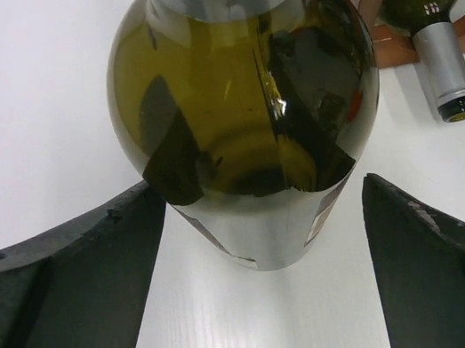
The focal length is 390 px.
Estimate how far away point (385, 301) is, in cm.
12.1
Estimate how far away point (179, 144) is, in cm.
8.9
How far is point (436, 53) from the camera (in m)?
0.271
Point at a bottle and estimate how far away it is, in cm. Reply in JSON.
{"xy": [242, 70], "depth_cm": 8.1}
